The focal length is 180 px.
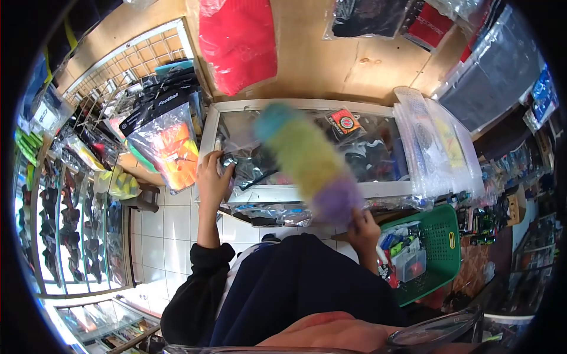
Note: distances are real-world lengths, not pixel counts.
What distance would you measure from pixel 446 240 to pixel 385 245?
1.367 ft

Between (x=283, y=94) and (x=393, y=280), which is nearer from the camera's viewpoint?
(x=283, y=94)

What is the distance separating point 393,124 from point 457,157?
27.5 centimetres

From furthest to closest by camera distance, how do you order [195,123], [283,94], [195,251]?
[283,94]
[195,123]
[195,251]

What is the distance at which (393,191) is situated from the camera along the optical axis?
0.448 metres

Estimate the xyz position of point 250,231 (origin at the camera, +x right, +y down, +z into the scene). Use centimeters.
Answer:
(-31.9, 42.1, 138.8)

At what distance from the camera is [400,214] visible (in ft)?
2.732

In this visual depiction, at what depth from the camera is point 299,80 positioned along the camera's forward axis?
1.651ft

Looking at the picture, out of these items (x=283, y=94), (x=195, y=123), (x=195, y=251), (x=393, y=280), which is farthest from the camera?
(x=393, y=280)

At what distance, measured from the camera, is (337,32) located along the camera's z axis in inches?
7.86

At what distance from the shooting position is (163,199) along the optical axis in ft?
4.559

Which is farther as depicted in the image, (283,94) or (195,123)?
(283,94)

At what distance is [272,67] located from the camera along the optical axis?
9.25 inches

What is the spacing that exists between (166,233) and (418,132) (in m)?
1.841

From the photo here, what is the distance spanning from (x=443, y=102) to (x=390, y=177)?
0.380 metres

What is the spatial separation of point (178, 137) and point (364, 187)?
469 mm

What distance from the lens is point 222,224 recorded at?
4.487ft

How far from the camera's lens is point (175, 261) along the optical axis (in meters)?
1.234

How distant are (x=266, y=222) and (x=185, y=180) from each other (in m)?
0.656

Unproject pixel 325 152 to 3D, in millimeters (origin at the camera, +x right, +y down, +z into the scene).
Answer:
(70, -52, 356)

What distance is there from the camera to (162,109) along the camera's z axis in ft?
1.008

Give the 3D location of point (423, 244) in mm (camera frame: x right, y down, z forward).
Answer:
(865, 433, 897)
